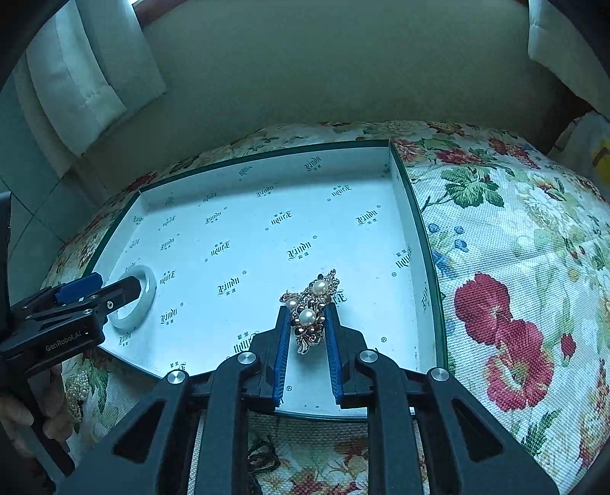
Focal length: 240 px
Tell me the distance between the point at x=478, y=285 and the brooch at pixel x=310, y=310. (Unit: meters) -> Approx. 0.113 metres.
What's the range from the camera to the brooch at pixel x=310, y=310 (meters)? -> Approx. 0.119 metres.
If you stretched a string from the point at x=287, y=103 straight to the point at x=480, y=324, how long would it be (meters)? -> Approx. 0.444 metres.
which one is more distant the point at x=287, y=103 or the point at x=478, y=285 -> The point at x=287, y=103.
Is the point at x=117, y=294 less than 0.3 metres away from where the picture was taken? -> Yes.
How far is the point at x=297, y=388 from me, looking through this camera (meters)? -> Approx. 0.113 metres.
